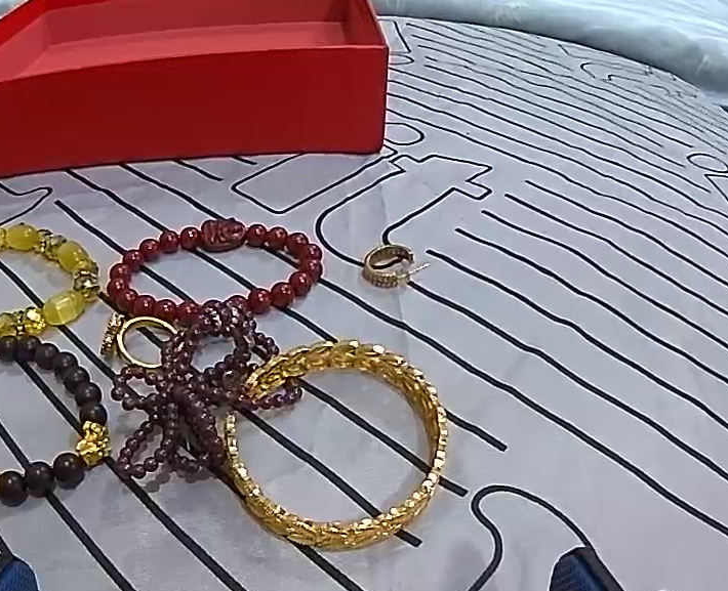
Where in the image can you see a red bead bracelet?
(216, 268)

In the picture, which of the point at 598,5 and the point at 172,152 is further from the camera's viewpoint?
the point at 598,5

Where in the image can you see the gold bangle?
[336, 459]

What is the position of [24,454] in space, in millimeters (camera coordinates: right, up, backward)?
(-93, -42, -152)

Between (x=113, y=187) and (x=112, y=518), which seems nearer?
(x=112, y=518)

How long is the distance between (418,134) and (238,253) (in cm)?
12.5

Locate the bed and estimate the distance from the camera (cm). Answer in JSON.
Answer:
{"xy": [598, 414], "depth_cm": 17.2}

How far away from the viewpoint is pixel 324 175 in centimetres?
26.5

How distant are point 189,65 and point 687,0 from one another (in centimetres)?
65.2

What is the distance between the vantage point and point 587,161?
0.296 metres

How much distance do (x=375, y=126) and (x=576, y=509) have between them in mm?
184

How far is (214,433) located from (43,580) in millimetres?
56

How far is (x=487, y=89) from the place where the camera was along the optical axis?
0.362m

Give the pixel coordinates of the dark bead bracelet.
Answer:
(9, 414)

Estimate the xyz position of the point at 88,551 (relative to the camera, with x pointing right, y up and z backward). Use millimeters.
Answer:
(-65, -60, -131)

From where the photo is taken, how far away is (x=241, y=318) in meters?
0.191

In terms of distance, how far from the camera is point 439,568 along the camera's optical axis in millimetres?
134

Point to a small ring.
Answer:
(386, 264)

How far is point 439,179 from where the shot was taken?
0.880 feet

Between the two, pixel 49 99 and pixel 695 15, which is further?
pixel 695 15

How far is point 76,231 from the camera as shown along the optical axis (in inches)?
9.10

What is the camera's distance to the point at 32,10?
397 millimetres
